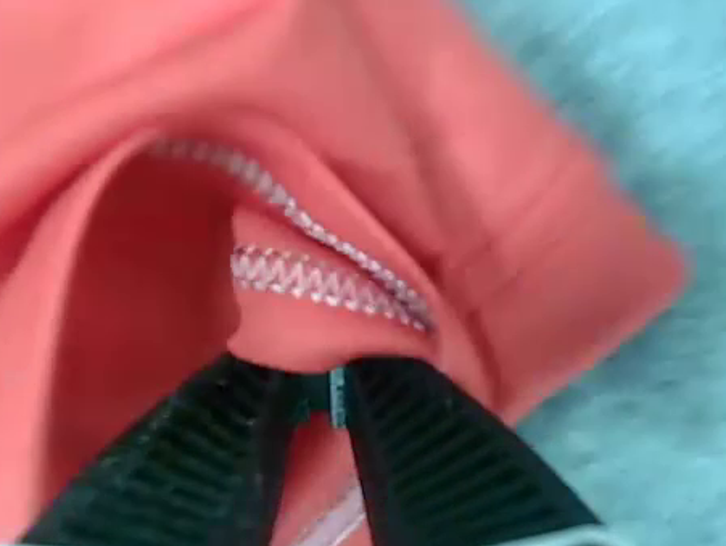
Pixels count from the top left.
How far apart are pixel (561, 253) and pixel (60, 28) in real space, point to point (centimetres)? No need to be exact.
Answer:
approx 8 cm
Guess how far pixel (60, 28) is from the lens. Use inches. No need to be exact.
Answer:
Close to 4 in.
